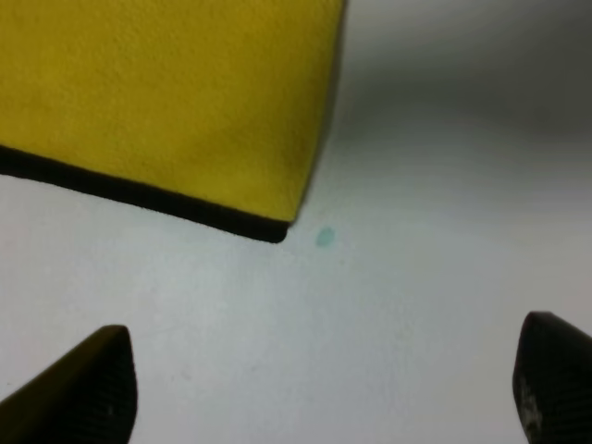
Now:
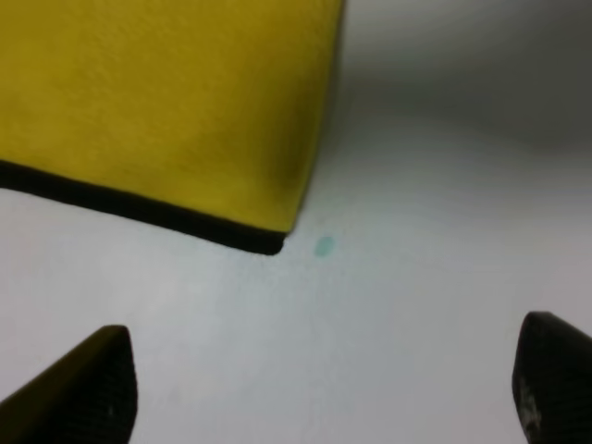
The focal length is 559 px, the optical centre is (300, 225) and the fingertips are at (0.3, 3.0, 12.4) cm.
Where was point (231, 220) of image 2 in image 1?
[239, 210]
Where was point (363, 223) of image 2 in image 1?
[361, 215]
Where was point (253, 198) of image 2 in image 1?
[259, 189]
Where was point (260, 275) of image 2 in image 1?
[264, 264]
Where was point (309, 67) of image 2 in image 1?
[311, 67]
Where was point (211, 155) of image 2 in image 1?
[219, 149]
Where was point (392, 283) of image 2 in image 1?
[389, 273]
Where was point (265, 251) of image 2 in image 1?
[270, 239]
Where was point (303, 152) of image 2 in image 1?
[307, 147]
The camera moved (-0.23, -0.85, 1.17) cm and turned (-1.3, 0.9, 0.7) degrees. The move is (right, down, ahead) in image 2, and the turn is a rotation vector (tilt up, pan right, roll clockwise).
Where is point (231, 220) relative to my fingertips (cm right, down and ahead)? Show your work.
Same point in image 1: (239, 210)
Lens distortion: small
Without the rotation = (239, 210) rotated by (1.3, -0.9, -0.7) degrees = (230, 198)
Shift in y = 198 − 220 = -22 px
Pixels from centre = 198 − 225 = -27 px
Depth = (focal length × move down − pixels from centre × move ahead) / shift = (559 × (-0.85) − (-27) × 1.17) / (-22) = (-475.15 − (-31.59)) / (-22) = -443.56 / (-22) = 20.2 cm
Right of the camera = (x − centre x) × depth / focal length = (231 − 300) × 20.2 / 559 = -2.5 cm
Down from the camera = (y − centre y) × depth / focal length = (220 − 225) × 20.2 / 559 = -0.2 cm
From the fingertips = (right, down, depth) − fingertips = (-2.5, -0.2, 20.2) − (0.3, 3.0, 12.4) = (-2.8, -3.2, 7.8) cm
Is that point where the fingertips would close? no
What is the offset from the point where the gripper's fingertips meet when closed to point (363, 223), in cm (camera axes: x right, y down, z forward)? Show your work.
Same point in image 1: (361, 215)
Lens distortion: small
Without the rotation = (361, 215) rotated by (1.3, -0.9, -0.7) degrees = (352, 202)
Shift in y = 202 − 223 = -21 px
Pixels from centre = 202 − 225 = -23 px
Depth = (focal length × move down − pixels from centre × move ahead) / shift = (559 × (-0.85) − (-23) × 1.17) / (-21) = (-475.15 − (-26.91)) / (-21) = -448.24 / (-21) = 21.3 cm
Right of the camera = (x − centre x) × depth / focal length = (363 − 300) × 21.3 / 559 = 2.4 cm
Down from the camera = (y − centre y) × depth / focal length = (223 − 225) × 21.3 / 559 = -0.1 cm
From the fingertips = (right, down, depth) − fingertips = (2.4, -0.1, 21.3) − (0.3, 3.0, 12.4) = (2.1, -3.1, 8.9) cm
Is that point where the fingertips would close? no
